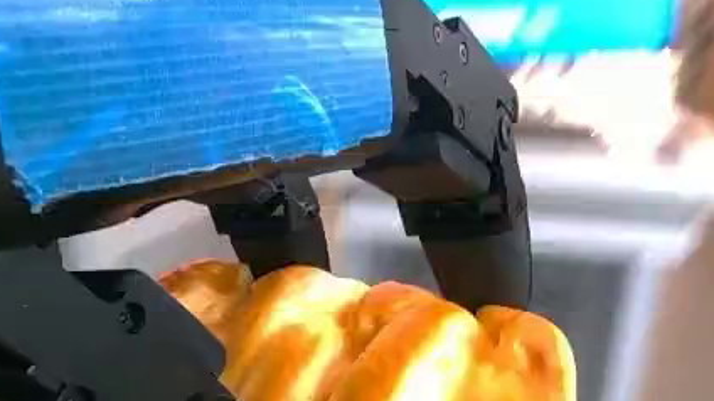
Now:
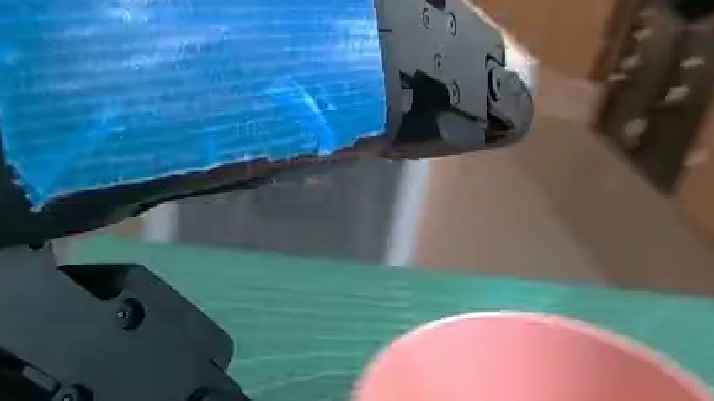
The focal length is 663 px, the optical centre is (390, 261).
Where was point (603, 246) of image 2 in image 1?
out of view
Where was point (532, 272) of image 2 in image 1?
out of view
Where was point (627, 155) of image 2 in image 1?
out of view
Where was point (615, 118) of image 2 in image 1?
out of view
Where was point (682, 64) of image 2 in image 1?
out of view
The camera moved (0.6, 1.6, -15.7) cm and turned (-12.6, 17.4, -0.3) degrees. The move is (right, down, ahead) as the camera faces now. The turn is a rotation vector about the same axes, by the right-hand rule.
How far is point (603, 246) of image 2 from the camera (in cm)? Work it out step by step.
Same point in image 1: out of view, so can't triangulate
Depth ≈ 214.8 cm
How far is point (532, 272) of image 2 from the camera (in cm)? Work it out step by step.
Same point in image 1: out of view, so can't triangulate
Depth ≈ 193.5 cm
